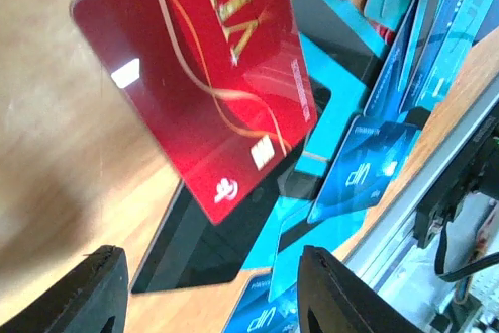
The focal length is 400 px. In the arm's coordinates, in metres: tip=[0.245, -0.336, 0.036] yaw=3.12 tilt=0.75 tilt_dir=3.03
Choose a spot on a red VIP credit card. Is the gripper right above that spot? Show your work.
Red VIP credit card: at (189, 26)
Spot straight below the gripper: (150, 213)
Gap right in the picture: about 0.014 m
Gap up in the picture: about 0.051 m
Picture right, in the arm's axes = (cos(yaw), sin(yaw)) = (cos(3.12), sin(3.12)) = (-1.000, 0.022)
Picture up, in the arm's axes = (-sin(yaw), cos(yaw)) = (-0.022, -1.000)
Move = gap right * picture right + gap up * picture up = 0.014 * (-1.000, 0.022) + 0.051 * (-0.022, -1.000) = (-0.015, -0.051) m
New position = tip + move = (0.245, -0.336) + (-0.015, -0.051) = (0.230, -0.387) m
Distance to move = sqrt((-0.015)^2 + (-0.051)^2) = 0.053 m
Lined up (within 0.02 m)? 0.053 >= 0.02, so no
